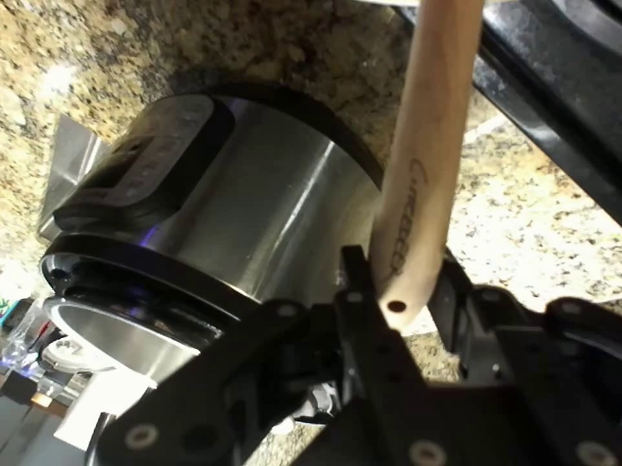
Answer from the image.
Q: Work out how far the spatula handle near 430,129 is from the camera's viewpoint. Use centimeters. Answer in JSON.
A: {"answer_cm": 14}
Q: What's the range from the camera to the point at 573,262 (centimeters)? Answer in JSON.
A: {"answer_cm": 41}
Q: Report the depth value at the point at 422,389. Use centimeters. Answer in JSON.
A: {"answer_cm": 9}
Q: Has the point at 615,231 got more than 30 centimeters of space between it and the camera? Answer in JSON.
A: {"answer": true}
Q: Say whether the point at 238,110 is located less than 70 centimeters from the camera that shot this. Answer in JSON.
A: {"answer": true}
